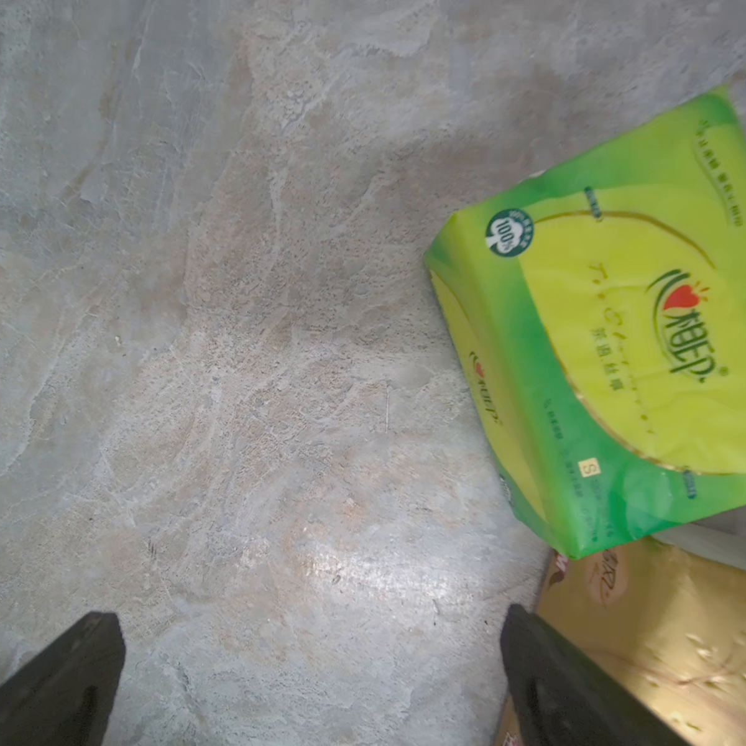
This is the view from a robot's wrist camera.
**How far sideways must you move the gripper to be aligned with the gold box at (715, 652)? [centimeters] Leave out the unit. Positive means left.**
-13.4

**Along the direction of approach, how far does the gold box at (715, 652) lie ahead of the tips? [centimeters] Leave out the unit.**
2.4

